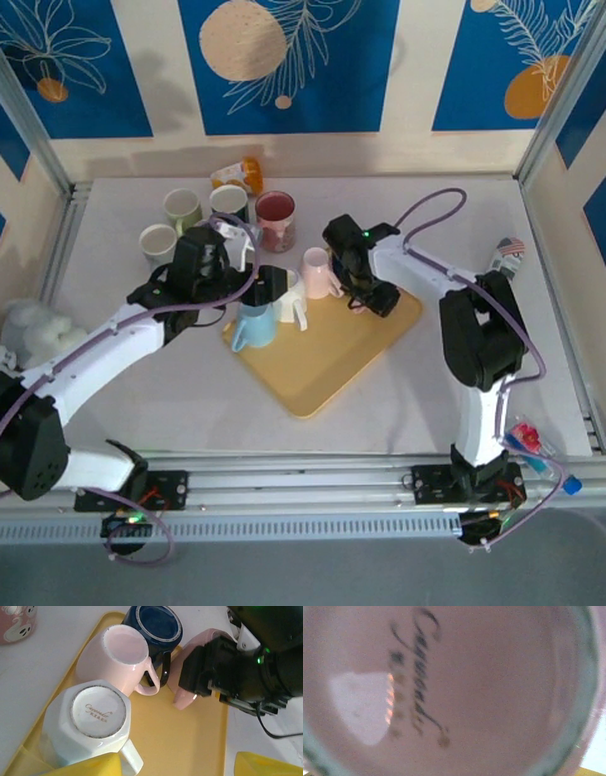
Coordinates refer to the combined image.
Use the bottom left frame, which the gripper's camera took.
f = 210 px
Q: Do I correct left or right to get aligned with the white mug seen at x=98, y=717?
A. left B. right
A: A.
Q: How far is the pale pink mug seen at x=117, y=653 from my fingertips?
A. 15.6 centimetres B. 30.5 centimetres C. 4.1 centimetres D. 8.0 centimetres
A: A.
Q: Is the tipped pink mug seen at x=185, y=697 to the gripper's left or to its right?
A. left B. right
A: B.
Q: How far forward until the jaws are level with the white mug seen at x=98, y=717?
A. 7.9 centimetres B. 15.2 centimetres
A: A.
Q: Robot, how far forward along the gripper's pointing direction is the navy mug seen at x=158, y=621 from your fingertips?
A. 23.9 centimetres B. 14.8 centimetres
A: A.
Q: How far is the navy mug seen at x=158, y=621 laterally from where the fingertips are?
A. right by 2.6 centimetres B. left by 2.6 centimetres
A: B.
